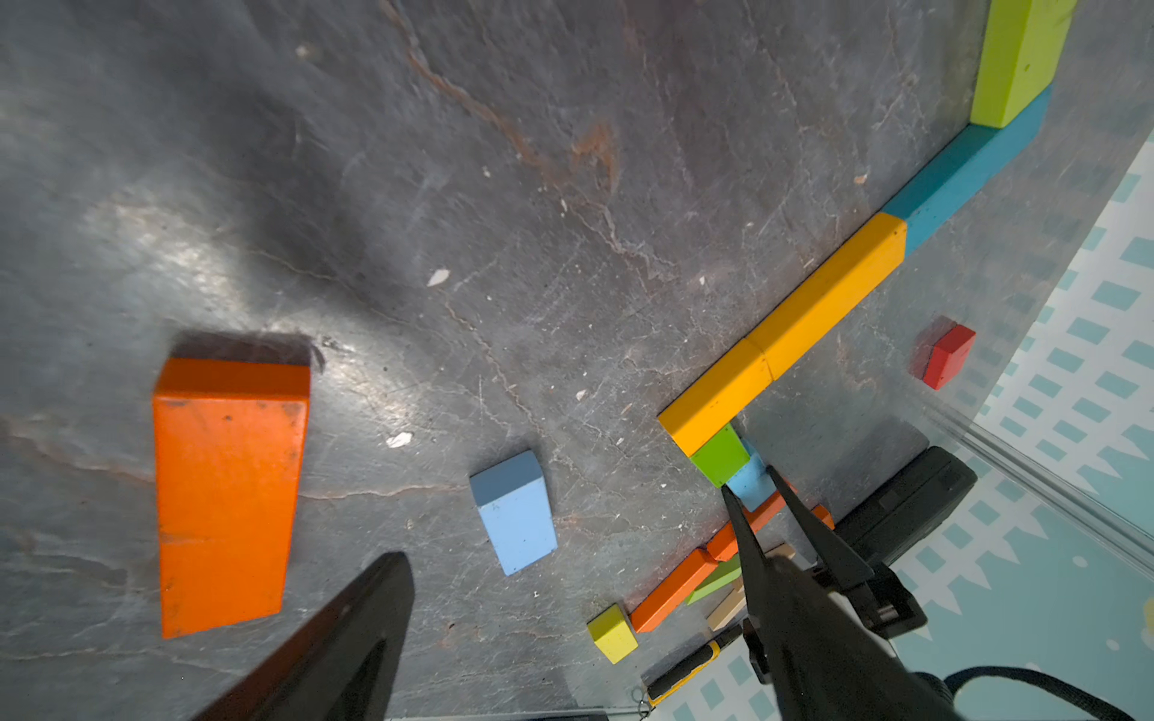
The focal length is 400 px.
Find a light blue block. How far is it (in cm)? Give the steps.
Position in the image: (511, 494)
Opposite edges: (485, 526), (548, 500)
Size in pixels = sqrt((548 - 485)^2 + (526 - 500)^2) = 68 px
Actual size ≈ 2.8 cm
Depth = focal length * actual size / size in pixels = 400 * 2.8 / 68 = 16.5 cm
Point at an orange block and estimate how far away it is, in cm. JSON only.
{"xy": [230, 411], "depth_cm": 9.5}
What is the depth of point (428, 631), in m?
0.22
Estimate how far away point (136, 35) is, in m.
0.07
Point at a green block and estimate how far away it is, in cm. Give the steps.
Position in the image: (723, 456)
Opposite edges: (704, 474), (740, 440)
Size in pixels = sqrt((740 - 704)^2 + (474 - 440)^2) = 50 px
Actual size ≈ 2.8 cm
Depth = focal length * actual size / size in pixels = 400 * 2.8 / 50 = 22.4 cm
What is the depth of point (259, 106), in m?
0.08
